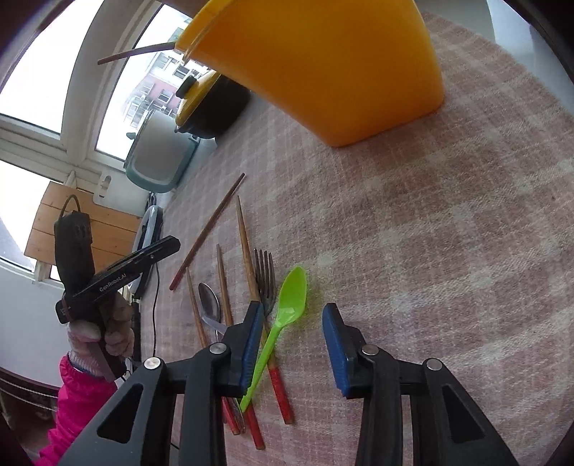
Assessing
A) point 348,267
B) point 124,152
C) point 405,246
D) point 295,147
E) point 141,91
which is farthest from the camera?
point 141,91

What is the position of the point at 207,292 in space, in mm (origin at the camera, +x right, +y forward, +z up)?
(-90, 229, -48)

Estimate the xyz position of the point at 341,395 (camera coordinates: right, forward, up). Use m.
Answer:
(0.033, 0.114, -0.092)

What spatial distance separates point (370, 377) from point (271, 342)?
3.67 inches

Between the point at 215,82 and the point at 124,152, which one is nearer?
the point at 215,82

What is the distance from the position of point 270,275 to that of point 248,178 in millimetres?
130

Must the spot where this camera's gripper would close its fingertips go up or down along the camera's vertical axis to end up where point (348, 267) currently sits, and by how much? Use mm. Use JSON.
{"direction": "up", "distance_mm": 25}

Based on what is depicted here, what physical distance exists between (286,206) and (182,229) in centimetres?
24.8

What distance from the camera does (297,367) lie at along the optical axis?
141 millimetres

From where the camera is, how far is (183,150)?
438mm

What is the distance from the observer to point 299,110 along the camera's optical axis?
0.12 meters

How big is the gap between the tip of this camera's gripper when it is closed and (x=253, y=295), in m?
0.06

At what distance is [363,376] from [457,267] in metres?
0.07

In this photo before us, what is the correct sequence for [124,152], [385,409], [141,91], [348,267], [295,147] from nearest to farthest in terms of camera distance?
[385,409] < [348,267] < [295,147] < [124,152] < [141,91]

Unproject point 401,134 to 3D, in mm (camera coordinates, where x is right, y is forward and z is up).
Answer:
(80, 128, 83)

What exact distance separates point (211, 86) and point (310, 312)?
1.165 feet

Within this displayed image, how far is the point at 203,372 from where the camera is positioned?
0.203 feet

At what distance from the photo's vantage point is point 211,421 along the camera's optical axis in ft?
0.14

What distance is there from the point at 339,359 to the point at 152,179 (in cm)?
51.1

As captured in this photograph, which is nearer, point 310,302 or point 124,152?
point 310,302

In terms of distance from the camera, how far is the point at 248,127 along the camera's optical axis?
0.29 metres

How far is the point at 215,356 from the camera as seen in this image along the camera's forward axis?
0.07 meters

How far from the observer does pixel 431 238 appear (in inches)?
4.12

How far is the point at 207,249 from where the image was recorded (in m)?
0.27

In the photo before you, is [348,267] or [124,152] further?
[124,152]

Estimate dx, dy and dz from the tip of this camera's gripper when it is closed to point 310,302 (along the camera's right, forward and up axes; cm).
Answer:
(1.3, 2.0, 0.0)

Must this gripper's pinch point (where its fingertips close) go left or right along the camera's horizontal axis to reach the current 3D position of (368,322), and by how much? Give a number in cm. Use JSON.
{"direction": "right", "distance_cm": 4.5}
